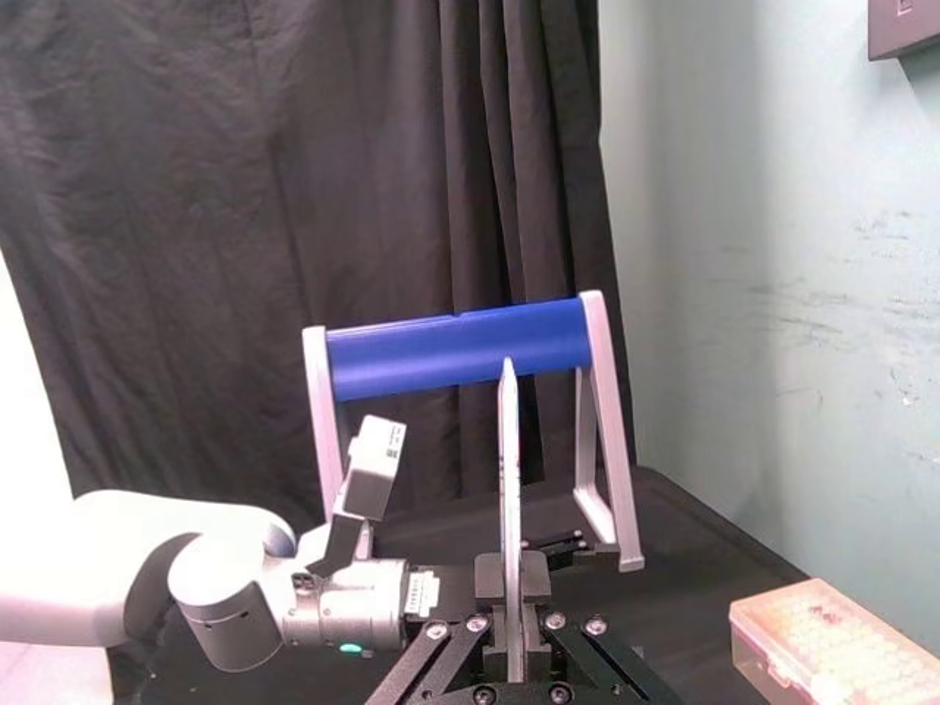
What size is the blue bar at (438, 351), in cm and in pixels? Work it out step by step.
Physical size ≈ 25.5 cm
Edge pixels: (331, 366), (586, 331)
Apparent size = √((586 − 331)² + (366 − 331)²) = 257 px
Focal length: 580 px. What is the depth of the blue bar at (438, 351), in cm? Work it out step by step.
Distance from the camera = focal length × physical size / apparent size = 580 × 25.5 / 257 = 57.5 cm
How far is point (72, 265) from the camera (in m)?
1.318
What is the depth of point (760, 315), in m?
0.948
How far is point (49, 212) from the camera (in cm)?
130.0
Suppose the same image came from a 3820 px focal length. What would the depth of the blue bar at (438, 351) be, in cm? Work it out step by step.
Distance from the camera = focal length × physical size / apparent size = 3820 × 25.5 / 257 = 379.0 cm
